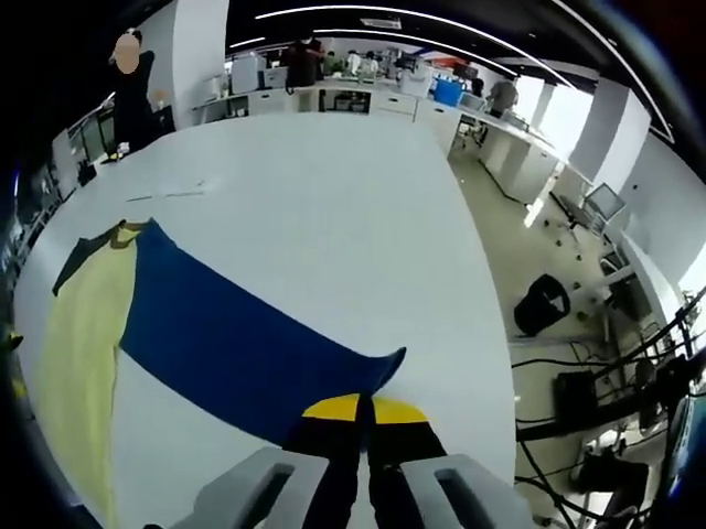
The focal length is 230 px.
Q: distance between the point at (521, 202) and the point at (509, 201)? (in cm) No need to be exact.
I'd say 25 cm.
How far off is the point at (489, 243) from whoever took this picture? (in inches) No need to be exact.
The camera is 63 in from the point at (489, 243).
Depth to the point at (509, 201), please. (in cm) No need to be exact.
It's about 205 cm away.
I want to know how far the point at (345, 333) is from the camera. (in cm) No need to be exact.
I'd say 19 cm.
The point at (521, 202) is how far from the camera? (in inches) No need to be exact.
Its depth is about 83 in.
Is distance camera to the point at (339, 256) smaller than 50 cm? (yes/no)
Yes
